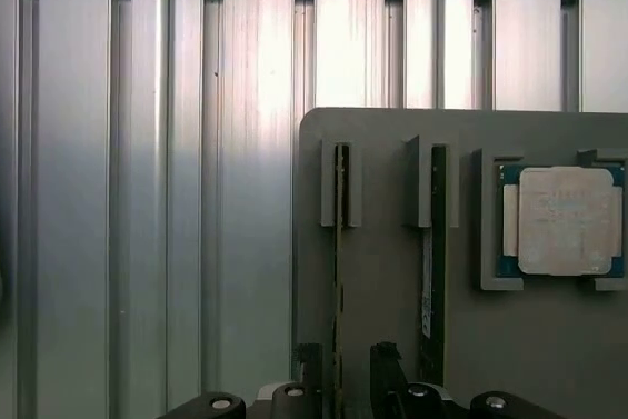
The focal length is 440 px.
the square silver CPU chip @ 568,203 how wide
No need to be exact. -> 4 cm
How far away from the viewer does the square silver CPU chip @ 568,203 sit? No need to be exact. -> 17 cm
